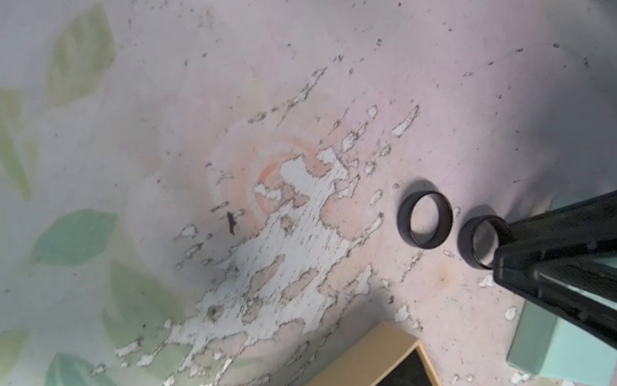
Relative to the camera, is the spot at pixel (25, 97) nearer than the spot at pixel (604, 156)?
Answer: Yes.
Estimate, in the real 3D scene, the distance from the spot at pixel (200, 1) to the spot at pixel (25, 97). No need to be exact. Say it as you would aloud.
Answer: Six centimetres.
Next: the spot at pixel (46, 92) or the spot at pixel (479, 140), which is closer to the camera?
Answer: The spot at pixel (46, 92).
